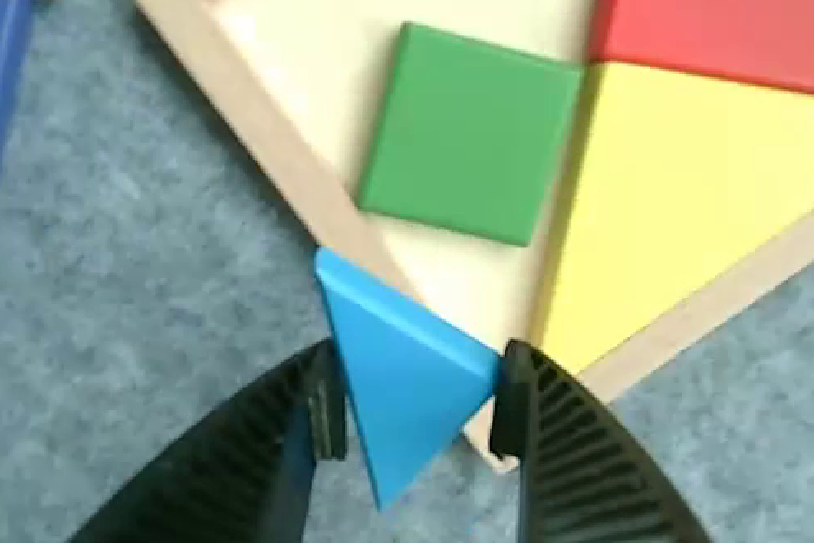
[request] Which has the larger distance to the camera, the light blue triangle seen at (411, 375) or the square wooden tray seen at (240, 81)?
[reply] square wooden tray
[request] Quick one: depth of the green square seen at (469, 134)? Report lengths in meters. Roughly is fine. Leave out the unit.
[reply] 0.14
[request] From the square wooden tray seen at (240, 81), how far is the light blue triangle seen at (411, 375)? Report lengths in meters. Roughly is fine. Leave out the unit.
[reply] 0.06
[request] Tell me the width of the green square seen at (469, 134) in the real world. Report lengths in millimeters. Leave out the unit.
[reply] 35
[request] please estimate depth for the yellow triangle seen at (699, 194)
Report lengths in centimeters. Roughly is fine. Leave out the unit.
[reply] 14
